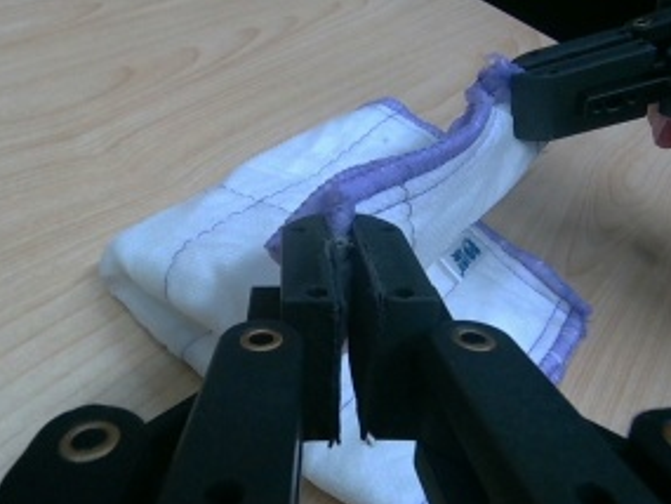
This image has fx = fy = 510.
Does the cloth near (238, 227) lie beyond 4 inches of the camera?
yes
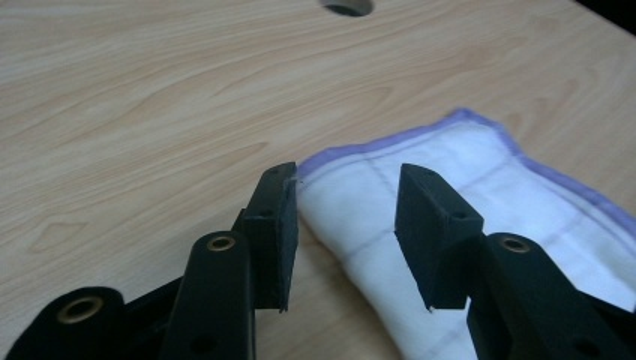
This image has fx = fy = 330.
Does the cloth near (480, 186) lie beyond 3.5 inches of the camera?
yes
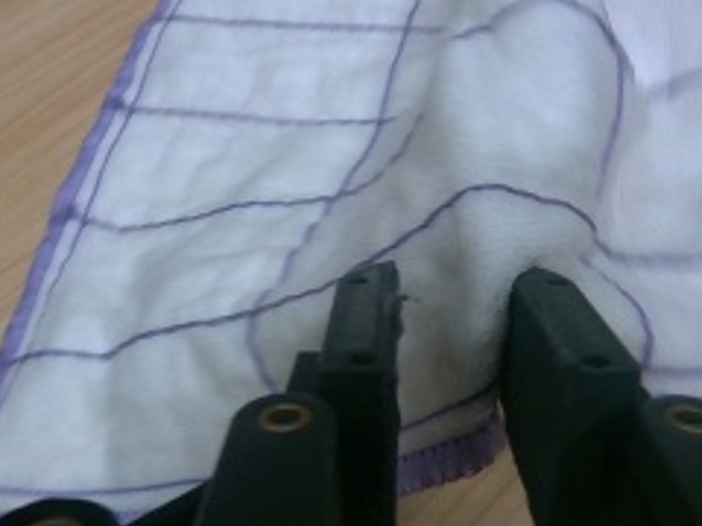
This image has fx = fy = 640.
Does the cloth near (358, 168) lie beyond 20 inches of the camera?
no
